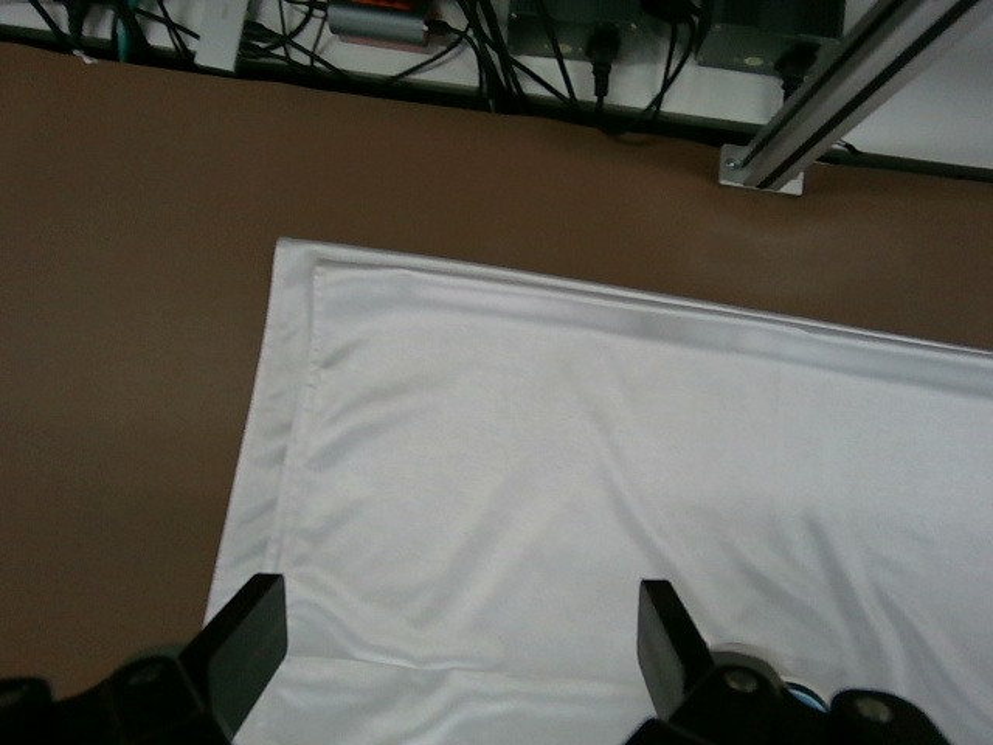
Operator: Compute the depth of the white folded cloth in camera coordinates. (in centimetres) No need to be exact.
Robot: About 54 cm.
